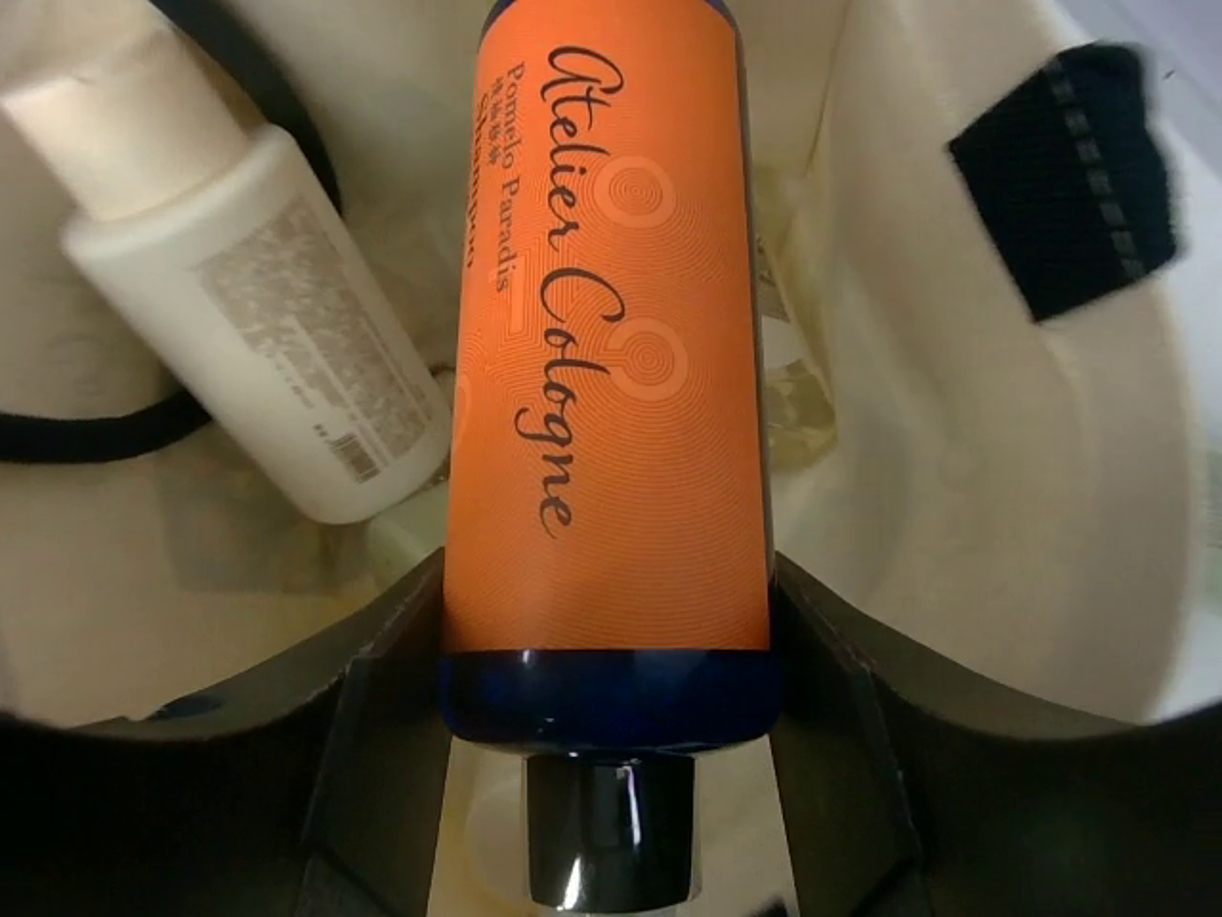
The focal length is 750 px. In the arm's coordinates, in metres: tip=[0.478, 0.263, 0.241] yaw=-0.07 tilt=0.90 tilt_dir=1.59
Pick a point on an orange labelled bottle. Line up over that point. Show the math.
Orange labelled bottle: pixel (608, 553)
Going straight down, the gripper lands at: (609, 564)
Error right in the image ≈ 0.006 m
Error up in the image ≈ 0.006 m
Image right, in the arm's axes = (cos(yaw), sin(yaw)) = (cos(-0.07), sin(-0.07)) = (0.998, -0.070)
Image up, in the arm's axes = (-sin(yaw), cos(yaw)) = (0.070, 0.998)
Move = error right * image right + error up * image up = 0.006 * (0.998, -0.070) + 0.006 * (0.070, 0.998) = (0.006, 0.006) m
New position = tip + move = (0.478, 0.263) + (0.006, 0.006) = (0.484, 0.269) m
Distance to move = sqrt(0.006^2 + 0.006^2) = 0.008 m
Lined up before the move (within 0.02 m)? 0.008 < 0.02, so yes
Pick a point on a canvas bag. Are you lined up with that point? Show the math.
Canvas bag: pixel (999, 501)
Going straight down, the gripper lands at: (609, 564)
Error right in the image ≈ 0.089 m
Error up in the image ≈ 0.010 m
Image right, in the arm's axes = (cos(yaw), sin(yaw)) = (cos(-0.07), sin(-0.07)) = (0.998, -0.070)
Image up, in the arm's axes = (-sin(yaw), cos(yaw)) = (0.070, 0.998)
Move = error right * image right + error up * image up = 0.089 * (0.998, -0.070) + 0.010 * (0.070, 0.998) = (0.090, 0.004) m
New position = tip + move = (0.478, 0.263) + (0.090, 0.004) = (0.568, 0.267) m
Distance to move = sqrt(0.090^2 + 0.004^2) = 0.090 m
Lined up (within 0.02 m)? 0.090 >= 0.02, so no
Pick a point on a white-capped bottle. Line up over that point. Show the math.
White-capped bottle: pixel (210, 234)
Going straight down, the gripper lands at: (609, 564)
Error right in the image ≈ -0.110 m
Error up in the image ≈ 0.084 m
Image right, in the arm's axes = (cos(yaw), sin(yaw)) = (cos(-0.07), sin(-0.07)) = (0.998, -0.070)
Image up, in the arm's axes = (-sin(yaw), cos(yaw)) = (0.070, 0.998)
Move = error right * image right + error up * image up = -0.110 * (0.998, -0.070) + 0.084 * (0.070, 0.998) = (-0.104, 0.092) m
New position = tip + move = (0.478, 0.263) + (-0.104, 0.092) = (0.374, 0.355) m
Distance to move = sqrt((-0.104)^2 + 0.092^2) = 0.139 m
Lined up before the move (within 0.02 m)? 0.139 >= 0.02, so no
